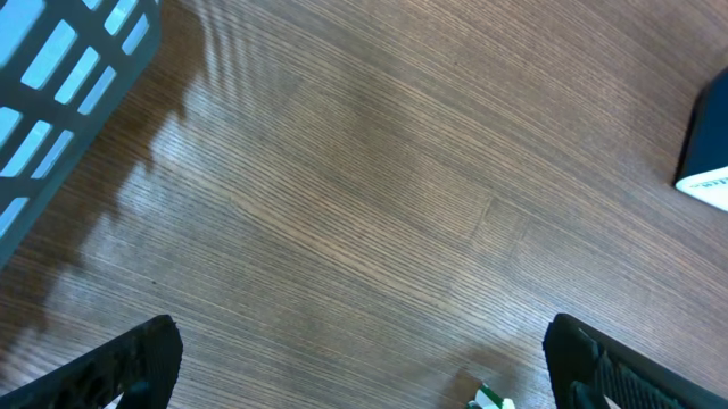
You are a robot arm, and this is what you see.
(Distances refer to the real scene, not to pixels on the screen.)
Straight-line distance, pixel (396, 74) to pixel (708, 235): thirty-one centimetres.
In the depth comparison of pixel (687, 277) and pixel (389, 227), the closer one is pixel (389, 227).
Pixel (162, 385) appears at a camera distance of nine centimetres.
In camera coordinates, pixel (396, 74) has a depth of twenty-seven centimetres.
